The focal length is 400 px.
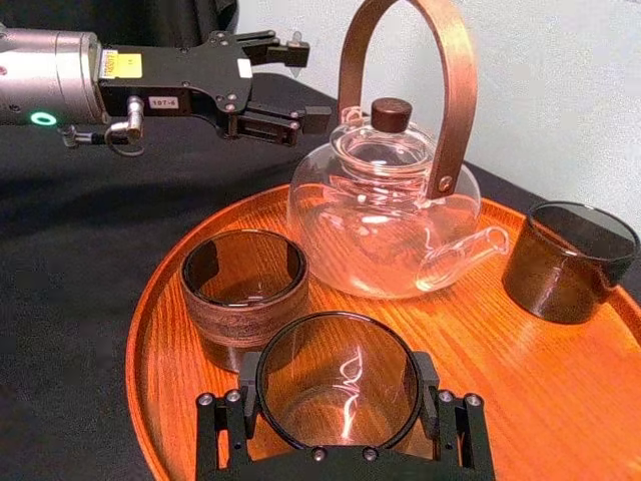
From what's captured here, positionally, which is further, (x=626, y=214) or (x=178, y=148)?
(x=178, y=148)

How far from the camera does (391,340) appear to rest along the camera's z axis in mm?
179

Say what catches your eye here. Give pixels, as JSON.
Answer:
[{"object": "glass", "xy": [337, 391]}]

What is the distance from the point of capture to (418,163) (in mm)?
243

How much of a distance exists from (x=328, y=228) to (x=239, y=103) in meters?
0.100

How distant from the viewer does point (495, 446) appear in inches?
8.02

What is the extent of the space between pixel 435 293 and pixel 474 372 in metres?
0.069

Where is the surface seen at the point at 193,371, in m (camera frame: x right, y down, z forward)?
(-0.076, 0.073, 0.231)

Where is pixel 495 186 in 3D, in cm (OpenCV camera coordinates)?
(19.0, -6.6, 43.3)

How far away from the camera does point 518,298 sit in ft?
0.923

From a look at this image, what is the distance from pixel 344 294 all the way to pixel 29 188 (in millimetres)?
345

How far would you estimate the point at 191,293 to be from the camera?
200mm

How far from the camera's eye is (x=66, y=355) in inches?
9.57

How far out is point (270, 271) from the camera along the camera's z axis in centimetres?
25.7

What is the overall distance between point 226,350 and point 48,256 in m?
0.204

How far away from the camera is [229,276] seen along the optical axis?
258mm

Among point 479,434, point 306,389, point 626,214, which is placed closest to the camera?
point 479,434

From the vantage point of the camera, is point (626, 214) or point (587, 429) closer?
point (587, 429)
